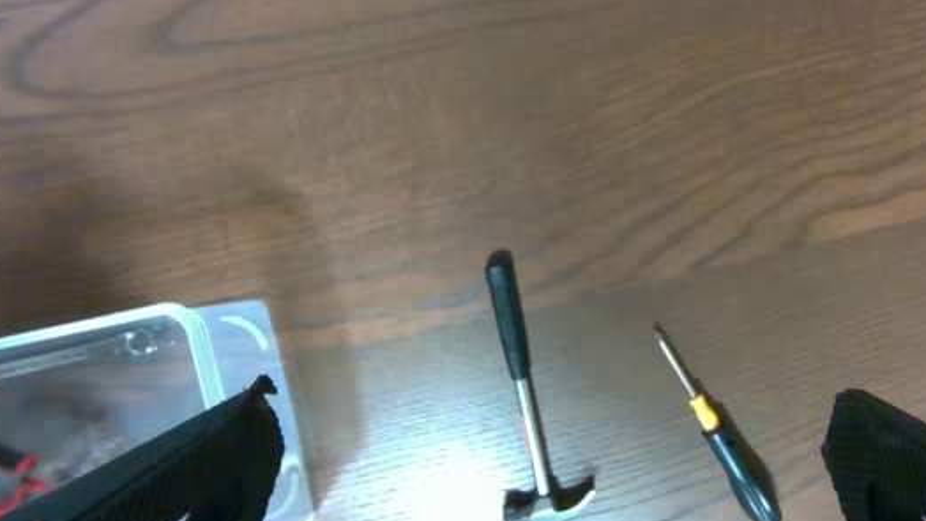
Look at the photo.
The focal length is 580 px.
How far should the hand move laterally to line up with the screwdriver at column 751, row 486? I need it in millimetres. 134 to the right
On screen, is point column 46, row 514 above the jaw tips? no
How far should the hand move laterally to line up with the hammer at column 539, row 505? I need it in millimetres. 7 to the left
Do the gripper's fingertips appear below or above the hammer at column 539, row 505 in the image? above
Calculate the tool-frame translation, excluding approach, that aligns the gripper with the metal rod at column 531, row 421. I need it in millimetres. 13 to the left / 215 down
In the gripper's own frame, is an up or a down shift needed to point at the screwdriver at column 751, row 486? down
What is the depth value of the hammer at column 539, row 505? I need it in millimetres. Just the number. 392
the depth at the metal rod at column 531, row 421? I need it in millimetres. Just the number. 396
